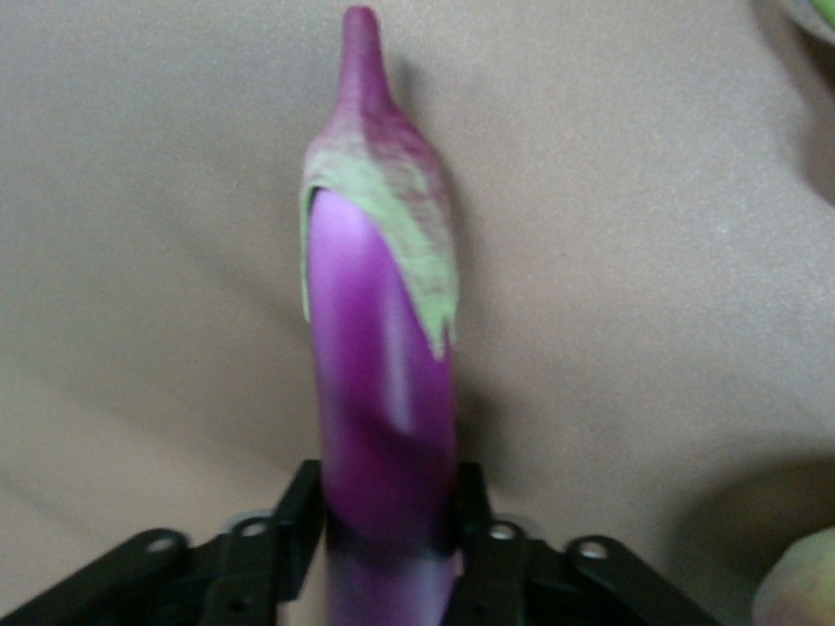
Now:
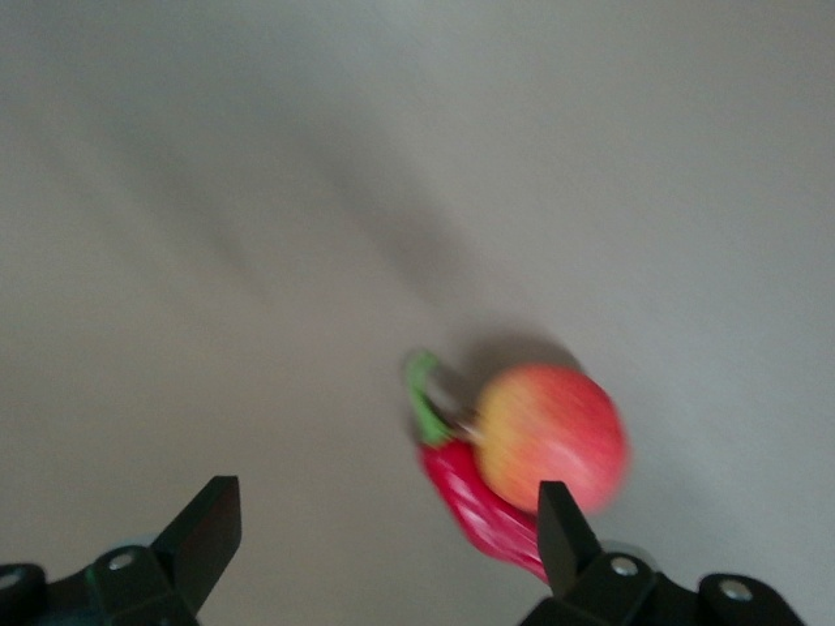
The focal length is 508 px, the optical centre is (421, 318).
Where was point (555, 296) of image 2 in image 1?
out of view
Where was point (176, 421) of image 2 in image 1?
[254, 358]
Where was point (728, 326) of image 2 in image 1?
out of view
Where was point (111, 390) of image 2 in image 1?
[117, 341]
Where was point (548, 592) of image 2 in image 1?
on the gripper
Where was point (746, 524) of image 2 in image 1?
out of view
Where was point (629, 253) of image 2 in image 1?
out of view
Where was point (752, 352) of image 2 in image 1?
out of view
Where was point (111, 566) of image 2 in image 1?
on the gripper
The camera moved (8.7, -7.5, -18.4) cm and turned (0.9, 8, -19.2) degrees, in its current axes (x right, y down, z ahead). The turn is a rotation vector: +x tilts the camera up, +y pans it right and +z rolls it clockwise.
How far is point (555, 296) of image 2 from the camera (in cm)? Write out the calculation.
In image 1: out of view, so can't triangulate
Depth ~ 28.5 cm
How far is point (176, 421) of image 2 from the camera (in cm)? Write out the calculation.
In image 1: (254, 358)
Lens distortion: small
Corrected for the turn = (254, 358) rotated by (-0.9, -8, 19.2) degrees = (167, 296)
Disparity in y = 296 - 421 = -125 px
Pixels from centre = 296 - 318 = -22 px
Depth = (focal length * move down - pixels from centre * move ahead) / disparity = (508 * (-7.5) - (-22) * (-18.4)) / (-125) = (-3810 - 404.8) / (-125) = -4214.8 / (-125) = 33.7 cm
